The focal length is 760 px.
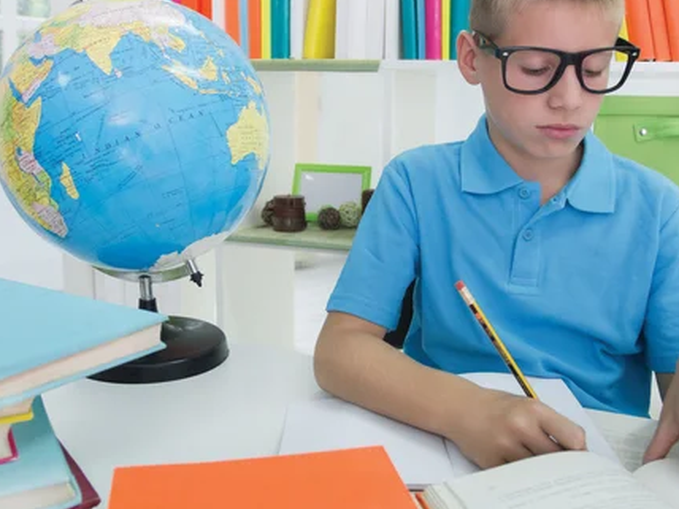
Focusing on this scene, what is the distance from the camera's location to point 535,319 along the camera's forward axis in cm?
109

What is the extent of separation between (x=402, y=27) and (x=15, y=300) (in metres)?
1.45

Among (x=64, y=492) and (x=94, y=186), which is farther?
(x=94, y=186)

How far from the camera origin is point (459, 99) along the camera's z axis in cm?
246

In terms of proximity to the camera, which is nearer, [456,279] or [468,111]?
[456,279]

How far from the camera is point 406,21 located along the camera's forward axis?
6.28 ft

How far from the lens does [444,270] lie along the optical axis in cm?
115

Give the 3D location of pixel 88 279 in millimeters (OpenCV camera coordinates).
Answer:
(-770, 77, 2337)

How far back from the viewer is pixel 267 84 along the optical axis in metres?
2.27

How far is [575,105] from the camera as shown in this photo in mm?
956

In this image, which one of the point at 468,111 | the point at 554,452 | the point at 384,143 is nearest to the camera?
the point at 554,452

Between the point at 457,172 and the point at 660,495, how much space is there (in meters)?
0.64

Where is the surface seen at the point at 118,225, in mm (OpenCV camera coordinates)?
(-275, -36, 948)

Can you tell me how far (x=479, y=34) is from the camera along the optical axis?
3.55 feet

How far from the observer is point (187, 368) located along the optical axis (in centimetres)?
103

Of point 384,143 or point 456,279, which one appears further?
point 384,143

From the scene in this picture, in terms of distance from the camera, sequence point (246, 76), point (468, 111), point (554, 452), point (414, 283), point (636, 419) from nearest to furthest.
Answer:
point (554, 452), point (636, 419), point (246, 76), point (414, 283), point (468, 111)

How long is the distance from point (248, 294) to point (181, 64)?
1530 millimetres

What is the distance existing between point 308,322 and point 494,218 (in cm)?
254

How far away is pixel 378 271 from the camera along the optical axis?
110 centimetres

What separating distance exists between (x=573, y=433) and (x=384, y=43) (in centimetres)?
145

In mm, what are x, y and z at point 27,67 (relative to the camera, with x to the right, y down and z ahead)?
(-393, -236, 958)

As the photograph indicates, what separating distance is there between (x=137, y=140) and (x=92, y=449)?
0.36 m
